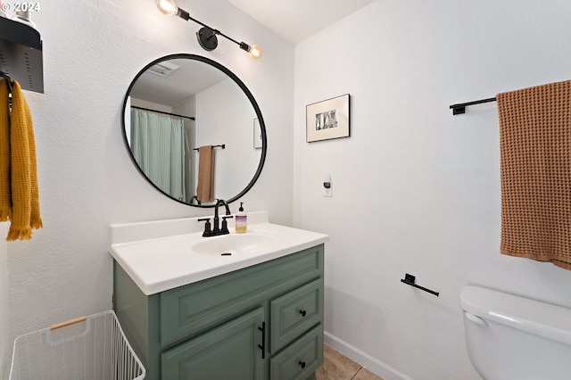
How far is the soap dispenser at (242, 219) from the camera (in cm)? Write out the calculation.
Edges: (241, 202), (241, 233)
Real size ≈ 18.1 cm
Size in pixels = 233 − 202 = 31 px
Focal length ≈ 240 px
Depth = focal length × real size ÷ size in pixels = 240 × 18.1 ÷ 31 = 140.1 cm
